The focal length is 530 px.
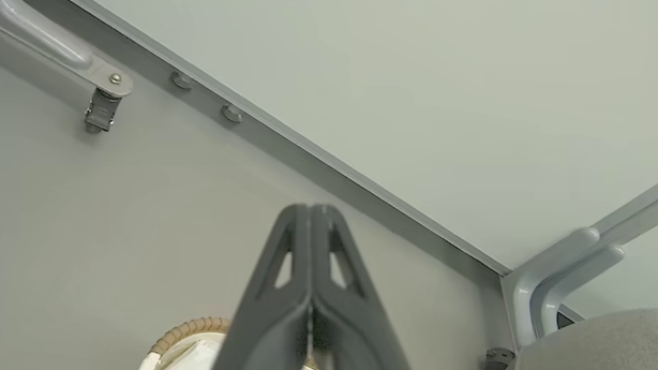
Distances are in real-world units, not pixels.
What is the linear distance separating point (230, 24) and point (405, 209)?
40.6 centimetres

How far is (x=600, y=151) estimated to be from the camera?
0.775 metres

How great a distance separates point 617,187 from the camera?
0.813 m

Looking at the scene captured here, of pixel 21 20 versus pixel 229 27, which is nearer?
pixel 21 20

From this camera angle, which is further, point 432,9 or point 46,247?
point 432,9

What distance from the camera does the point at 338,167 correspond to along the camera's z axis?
2.725ft

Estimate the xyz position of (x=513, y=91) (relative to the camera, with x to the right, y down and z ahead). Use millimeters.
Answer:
(251, -127, 725)

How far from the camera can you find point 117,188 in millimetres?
629

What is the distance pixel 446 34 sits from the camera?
0.680m

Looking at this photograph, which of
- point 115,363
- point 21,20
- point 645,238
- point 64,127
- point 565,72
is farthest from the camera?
point 645,238

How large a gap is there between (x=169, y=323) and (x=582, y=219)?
660 millimetres

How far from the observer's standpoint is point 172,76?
2.681 ft

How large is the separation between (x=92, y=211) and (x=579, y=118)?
0.653m

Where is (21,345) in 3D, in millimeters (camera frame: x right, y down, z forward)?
(-285, 150, 460)

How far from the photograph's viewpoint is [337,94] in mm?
749

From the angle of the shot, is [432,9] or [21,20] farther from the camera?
[432,9]

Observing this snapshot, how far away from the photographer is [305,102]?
2.494 feet

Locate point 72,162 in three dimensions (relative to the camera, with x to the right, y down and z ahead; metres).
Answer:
(-0.311, -0.028, 0.613)

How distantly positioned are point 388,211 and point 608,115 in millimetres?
385

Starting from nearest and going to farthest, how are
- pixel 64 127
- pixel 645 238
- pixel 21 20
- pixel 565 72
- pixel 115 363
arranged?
pixel 115 363, pixel 21 20, pixel 64 127, pixel 565 72, pixel 645 238

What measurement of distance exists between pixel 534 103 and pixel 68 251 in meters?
0.622

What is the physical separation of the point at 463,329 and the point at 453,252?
0.171 metres

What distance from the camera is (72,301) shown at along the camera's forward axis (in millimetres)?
514
